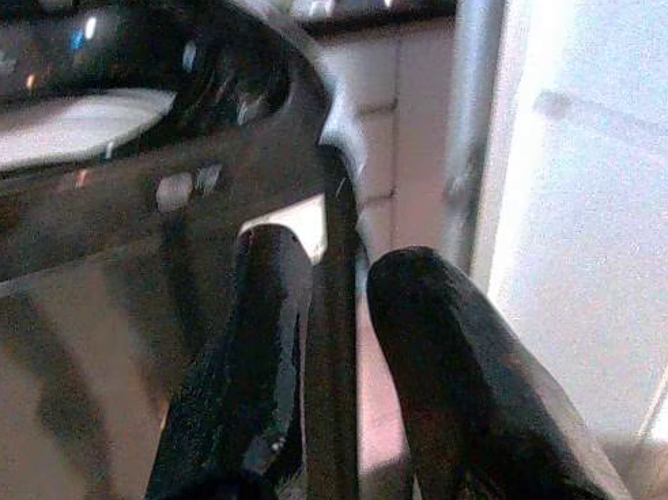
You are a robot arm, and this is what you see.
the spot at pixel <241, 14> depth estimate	43.1 centimeters
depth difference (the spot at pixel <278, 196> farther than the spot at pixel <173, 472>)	28.7 centimeters
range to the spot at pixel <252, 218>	34.4 centimeters
